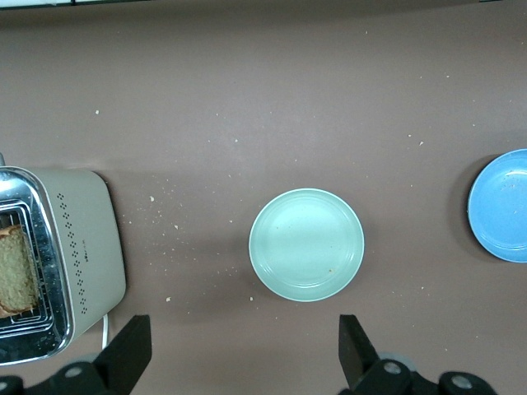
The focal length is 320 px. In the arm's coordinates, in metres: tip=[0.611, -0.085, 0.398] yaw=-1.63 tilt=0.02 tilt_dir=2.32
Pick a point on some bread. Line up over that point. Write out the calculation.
Bread: at (19, 288)
Spot straight below the gripper: (263, 213)
Gap right in the picture ~ -0.294 m
Gap up in the picture ~ -0.061 m
Picture right, in the arm's axes = (cos(yaw), sin(yaw)) = (cos(-1.63), sin(-1.63)) = (-0.059, -0.998)
Picture up, in the arm's axes = (-sin(yaw), cos(yaw)) = (0.998, -0.059)
Move = gap right * picture right + gap up * picture up = -0.294 * (-0.059, -0.998) + (-0.061) * (0.998, -0.059) = (-0.044, 0.297) m
Goal = tip + move = (0.611, -0.085) + (-0.044, 0.297) = (0.567, 0.212) m
Length of the move = sqrt((-0.044)**2 + 0.297**2) = 0.300 m
Lined up already (within 0.02 m)? 0.300 >= 0.02, so no
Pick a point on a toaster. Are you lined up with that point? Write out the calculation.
Toaster: at (61, 207)
Spot straight below the gripper: (263, 213)
Gap right in the picture ~ -0.261 m
Gap up in the picture ~ 0.032 m
Picture right, in the arm's axes = (cos(yaw), sin(yaw)) = (cos(-1.63), sin(-1.63)) = (-0.059, -0.998)
Picture up, in the arm's axes = (-sin(yaw), cos(yaw)) = (0.998, -0.059)
Move = gap right * picture right + gap up * picture up = -0.261 * (-0.059, -0.998) + 0.032 * (0.998, -0.059) = (0.047, 0.259) m
Goal = tip + move = (0.611, -0.085) + (0.047, 0.259) = (0.658, 0.174) m
Length of the move = sqrt(0.047**2 + 0.259**2) = 0.263 m
Lined up (within 0.02 m)? 0.263 >= 0.02, so no
